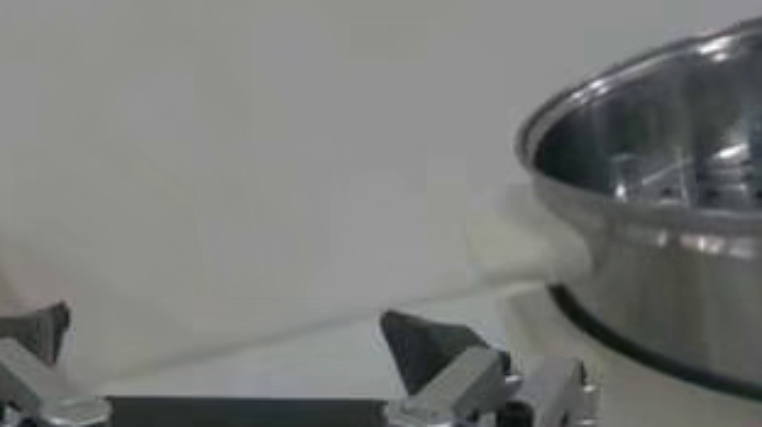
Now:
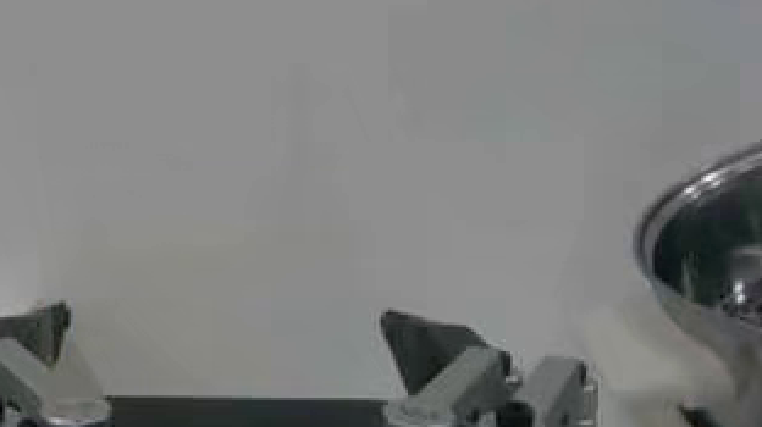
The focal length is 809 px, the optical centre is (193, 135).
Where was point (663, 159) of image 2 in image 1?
[569, 82]
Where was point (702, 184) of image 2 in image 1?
[589, 90]
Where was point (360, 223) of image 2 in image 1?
[278, 141]
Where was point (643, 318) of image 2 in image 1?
[520, 208]
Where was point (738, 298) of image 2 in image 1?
[618, 200]
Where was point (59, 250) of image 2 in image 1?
out of view
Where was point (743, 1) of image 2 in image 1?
out of view
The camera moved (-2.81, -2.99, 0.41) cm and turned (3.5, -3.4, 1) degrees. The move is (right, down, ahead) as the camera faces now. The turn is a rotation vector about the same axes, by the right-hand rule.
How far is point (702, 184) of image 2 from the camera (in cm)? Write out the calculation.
In image 1: (589, 90)
Lens distortion: small
With the camera's turn undone = (589, 90) rotated by (-3.5, 3.4, -1) degrees = (649, 131)
Shift in x = 649 - 702 = -53 px
Pixels from centre = 649 - 193 = 456 px
Depth = (focal length · move right - pixels from centre · move ahead) / shift = (809 · (-2.81) - 456 · 0.41) / (-53) = (-2273.29 - 186.96) / (-53) = -2460.25 / (-53) = 46.4 cm
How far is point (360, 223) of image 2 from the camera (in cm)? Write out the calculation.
In image 1: (278, 141)
Lens distortion: small
With the camera's turn undone = (278, 141) rotated by (-3.5, 3.4, -1) degrees = (328, 189)
Shift in y = 189 - 223 = -34 px
Pixels from centre = 189 - 135 = 54 px
Depth = (focal length · move down - pixels from centre · move ahead) / shift = (809 · (-2.99) - 54 · 0.41) / (-34) = (-2418.91 - 22.14) / (-34) = -2441.05 / (-34) = 71.8 cm
